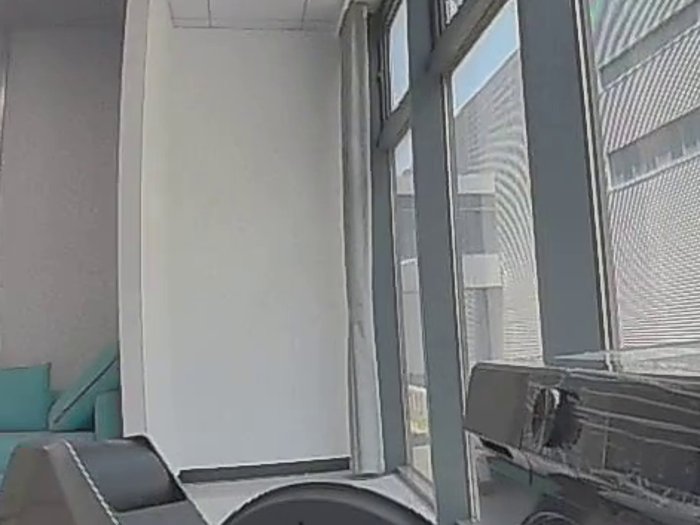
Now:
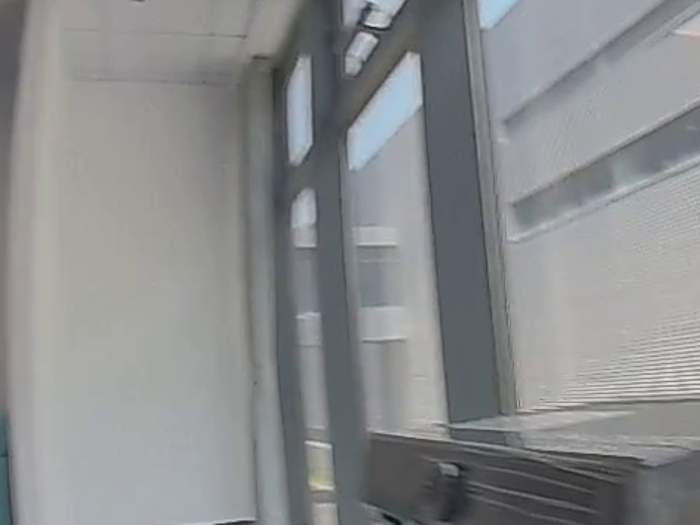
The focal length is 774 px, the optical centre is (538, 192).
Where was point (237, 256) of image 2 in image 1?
[337, 200]
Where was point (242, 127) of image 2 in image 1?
[343, 72]
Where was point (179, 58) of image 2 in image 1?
[280, 5]
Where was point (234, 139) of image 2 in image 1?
[334, 84]
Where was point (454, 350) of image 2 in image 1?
[552, 293]
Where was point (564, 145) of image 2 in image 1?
[662, 93]
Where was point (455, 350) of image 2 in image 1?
[554, 293]
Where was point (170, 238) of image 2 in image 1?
[271, 181]
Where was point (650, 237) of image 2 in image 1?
out of view
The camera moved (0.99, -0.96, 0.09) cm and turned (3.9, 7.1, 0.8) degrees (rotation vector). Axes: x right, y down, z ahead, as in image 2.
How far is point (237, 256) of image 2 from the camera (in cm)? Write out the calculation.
Match in image 1: (337, 200)
Lens distortion: too large to triangulate
Estimated depth ≈ 526.1 cm
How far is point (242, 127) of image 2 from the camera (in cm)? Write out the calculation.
Match in image 1: (343, 72)
Lens distortion: too large to triangulate
Estimated depth ≈ 543.3 cm
